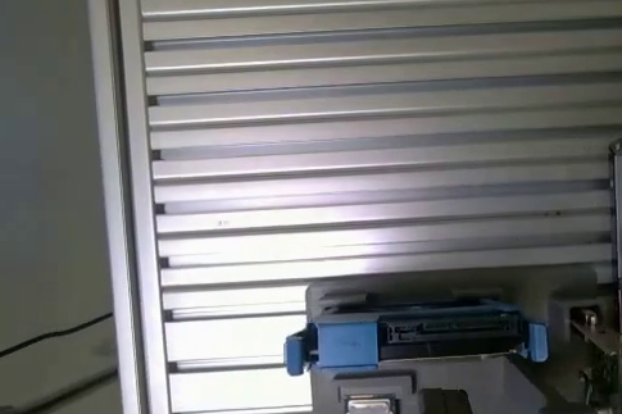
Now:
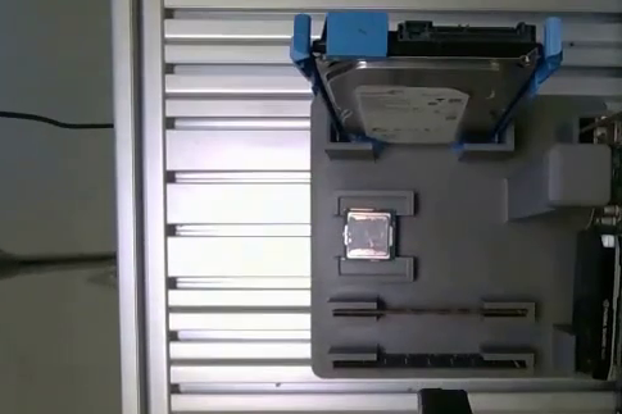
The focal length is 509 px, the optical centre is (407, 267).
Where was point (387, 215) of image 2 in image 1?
[387, 401]
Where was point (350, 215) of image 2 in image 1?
[351, 404]
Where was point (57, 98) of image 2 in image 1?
[48, 174]
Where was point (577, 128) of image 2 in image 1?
[568, 318]
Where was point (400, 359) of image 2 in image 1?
out of view
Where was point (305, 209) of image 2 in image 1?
[307, 392]
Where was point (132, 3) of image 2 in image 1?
[121, 203]
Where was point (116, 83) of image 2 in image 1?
[111, 282]
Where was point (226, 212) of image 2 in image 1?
[228, 399]
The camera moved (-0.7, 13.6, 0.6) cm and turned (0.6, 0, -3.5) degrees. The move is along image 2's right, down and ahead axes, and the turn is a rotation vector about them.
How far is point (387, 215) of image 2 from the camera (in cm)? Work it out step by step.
Same point in image 1: (387, 401)
Lens distortion: small
With the camera's turn undone = (387, 401) rotated by (-0.6, 0, 3.5) degrees = (379, 405)
Parallax in y = 405 - 215 = 190 px
Pixels from centre = 405 - 267 = 138 px
Depth = (focal length * move down - pixels from centre * move ahead) / parallax = (509 * 13.6 - 138 * 0.6) / 190 = (6922.4 - 82.8) / 190 = 6839.6 / 190 = 36.0 cm
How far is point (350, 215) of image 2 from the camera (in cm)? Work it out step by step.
Same point in image 1: (351, 404)
Lens distortion: small
With the camera's turn undone = (351, 404) rotated by (-0.6, 0, 3.5) degrees = (342, 406)
Parallax in y = 406 - 215 = 191 px
Pixels from centre = 406 - 267 = 139 px
Depth = (focal length * move down - pixels from centre * move ahead) / parallax = (509 * 13.6 - 139 * 0.6) / 191 = (6922.4 - 83.4) / 191 = 6839 / 191 = 35.8 cm
